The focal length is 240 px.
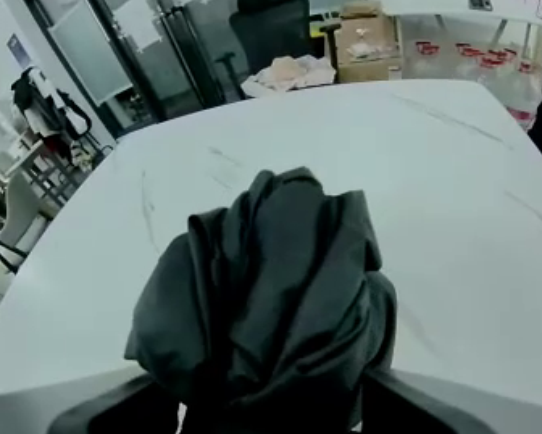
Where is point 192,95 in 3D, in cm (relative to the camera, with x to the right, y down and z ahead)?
(-92.2, -146.4, 275.9)

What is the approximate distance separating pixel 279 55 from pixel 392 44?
0.76 m

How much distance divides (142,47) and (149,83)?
44.6cm

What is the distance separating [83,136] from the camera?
2736mm

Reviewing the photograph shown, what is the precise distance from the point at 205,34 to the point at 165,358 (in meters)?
2.96

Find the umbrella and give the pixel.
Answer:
(265, 296)

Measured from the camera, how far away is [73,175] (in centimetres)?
292.9

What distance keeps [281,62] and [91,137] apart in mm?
3107

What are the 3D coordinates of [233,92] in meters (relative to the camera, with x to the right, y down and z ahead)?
(-0.426, -1.428, 2.681)

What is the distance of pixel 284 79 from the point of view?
132.7 cm

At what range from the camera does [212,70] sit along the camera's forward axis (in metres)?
2.51

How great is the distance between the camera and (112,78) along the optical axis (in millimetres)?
2747

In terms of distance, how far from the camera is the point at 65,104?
241.4 cm

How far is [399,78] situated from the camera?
1.30m

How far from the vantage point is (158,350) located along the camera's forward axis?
64mm
